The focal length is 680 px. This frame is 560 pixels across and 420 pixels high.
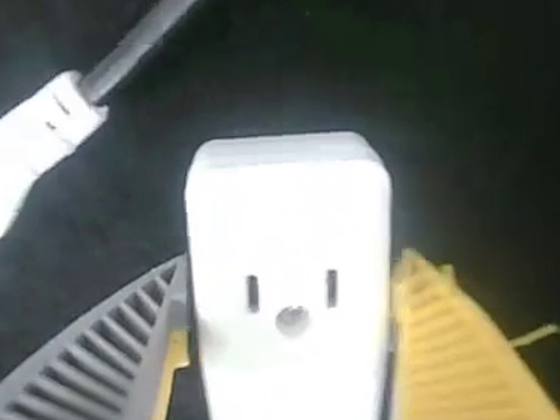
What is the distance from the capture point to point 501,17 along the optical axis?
106 millimetres

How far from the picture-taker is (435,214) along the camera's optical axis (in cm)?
11.9

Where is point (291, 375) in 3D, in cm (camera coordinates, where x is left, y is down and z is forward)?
(-0.2, 2.8, 11.7)

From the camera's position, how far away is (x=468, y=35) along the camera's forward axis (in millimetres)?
107

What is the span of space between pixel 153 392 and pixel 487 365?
4.8 cm

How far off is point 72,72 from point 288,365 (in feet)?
0.20

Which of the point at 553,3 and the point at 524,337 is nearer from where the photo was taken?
the point at 553,3

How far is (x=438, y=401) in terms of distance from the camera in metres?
0.09

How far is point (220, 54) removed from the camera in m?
0.11

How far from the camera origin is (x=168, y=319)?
0.360 feet

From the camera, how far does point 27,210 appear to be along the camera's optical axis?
0.387 ft

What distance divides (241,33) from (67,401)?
0.06 metres

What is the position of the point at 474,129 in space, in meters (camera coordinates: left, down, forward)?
(-0.032, -0.013, 0.113)

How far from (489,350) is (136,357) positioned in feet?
0.17

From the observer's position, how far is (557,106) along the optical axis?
11.2 centimetres

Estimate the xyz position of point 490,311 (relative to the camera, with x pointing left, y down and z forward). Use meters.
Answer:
(-0.038, 0.018, 0.126)

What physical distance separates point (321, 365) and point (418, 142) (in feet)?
0.13

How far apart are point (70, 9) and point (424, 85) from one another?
5.8cm

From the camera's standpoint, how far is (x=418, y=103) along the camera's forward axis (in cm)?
11.1
